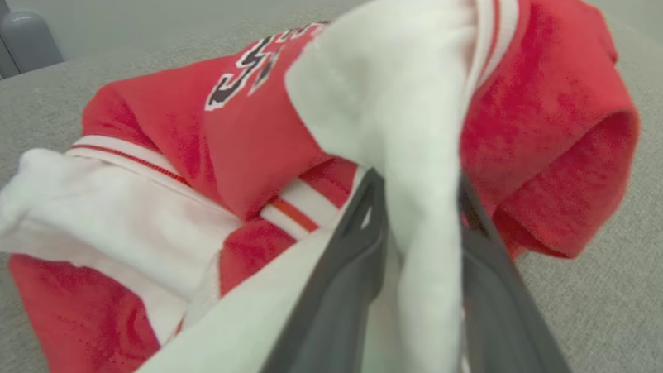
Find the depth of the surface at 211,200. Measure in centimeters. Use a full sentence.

The surface at 211,200 sits 15.5 centimeters from the camera.

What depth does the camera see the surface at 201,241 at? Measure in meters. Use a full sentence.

Relative to the camera, the surface at 201,241 sits at a depth of 0.143 meters.

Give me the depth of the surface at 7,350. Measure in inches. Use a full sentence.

The surface at 7,350 sits 6.0 inches from the camera.

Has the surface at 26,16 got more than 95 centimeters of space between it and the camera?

No

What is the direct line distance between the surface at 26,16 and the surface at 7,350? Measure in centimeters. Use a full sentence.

Taking depth into account, the surface at 26,16 and the surface at 7,350 are 43.9 centimeters apart.

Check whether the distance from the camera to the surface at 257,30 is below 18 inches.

Yes

